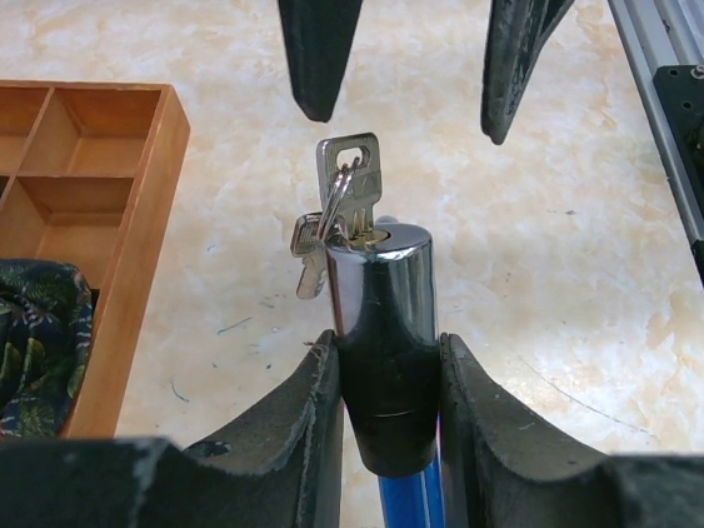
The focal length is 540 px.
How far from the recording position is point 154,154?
395 millimetres

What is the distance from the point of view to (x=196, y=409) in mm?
344

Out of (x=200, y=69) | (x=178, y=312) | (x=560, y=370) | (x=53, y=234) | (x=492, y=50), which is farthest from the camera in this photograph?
(x=200, y=69)

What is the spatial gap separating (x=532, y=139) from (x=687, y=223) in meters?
0.14

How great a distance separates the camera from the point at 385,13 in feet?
1.74

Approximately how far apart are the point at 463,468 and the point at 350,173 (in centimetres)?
6.4

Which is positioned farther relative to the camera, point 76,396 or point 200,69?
point 200,69

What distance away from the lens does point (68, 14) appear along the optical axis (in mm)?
547

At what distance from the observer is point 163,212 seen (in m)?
0.41

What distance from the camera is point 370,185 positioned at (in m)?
0.12

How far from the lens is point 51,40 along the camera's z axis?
0.53 metres

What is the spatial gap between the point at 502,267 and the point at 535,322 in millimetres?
47

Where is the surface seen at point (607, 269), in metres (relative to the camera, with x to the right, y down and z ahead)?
(0.185, 0.004, 0.378)

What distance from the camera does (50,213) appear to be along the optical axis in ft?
1.37

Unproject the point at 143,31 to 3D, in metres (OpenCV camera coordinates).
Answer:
(-0.196, -0.219, 0.530)

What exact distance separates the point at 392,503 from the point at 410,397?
0.113 feet

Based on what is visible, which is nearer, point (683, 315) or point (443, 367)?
point (443, 367)

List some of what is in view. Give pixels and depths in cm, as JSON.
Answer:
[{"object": "key", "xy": [348, 178], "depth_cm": 11.6}, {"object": "chrome lock cylinder", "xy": [390, 284], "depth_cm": 11.2}, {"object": "table", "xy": [568, 240], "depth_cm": 39.1}]
